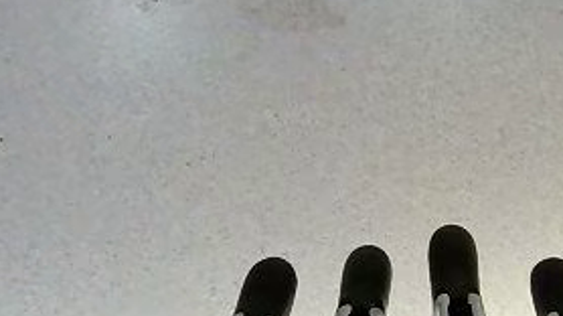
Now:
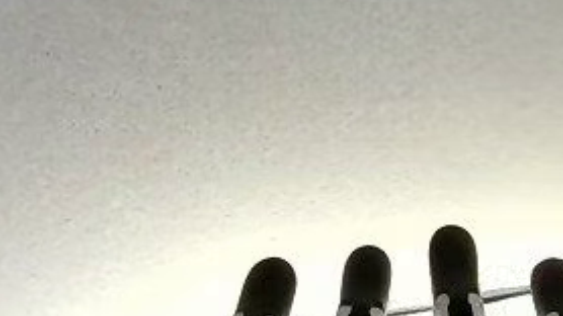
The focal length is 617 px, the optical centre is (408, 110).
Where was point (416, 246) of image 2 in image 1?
out of view
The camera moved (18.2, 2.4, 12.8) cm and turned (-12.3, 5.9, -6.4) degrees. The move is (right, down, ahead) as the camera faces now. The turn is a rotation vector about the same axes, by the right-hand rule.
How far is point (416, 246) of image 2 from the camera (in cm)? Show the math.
Match in image 1: out of view, so can't triangulate
Depth by eye ≈ 66.5 cm
